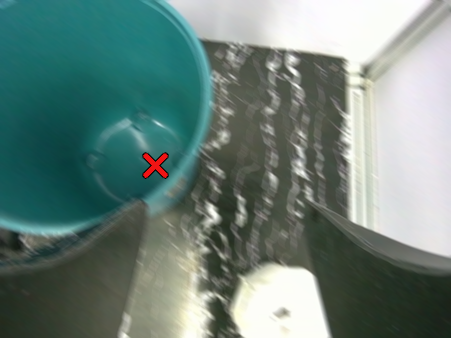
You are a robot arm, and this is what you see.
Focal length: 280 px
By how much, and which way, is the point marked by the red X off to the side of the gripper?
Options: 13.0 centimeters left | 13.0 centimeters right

13.0 centimeters left

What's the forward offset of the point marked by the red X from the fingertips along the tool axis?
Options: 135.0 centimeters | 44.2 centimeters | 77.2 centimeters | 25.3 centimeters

25.3 centimeters

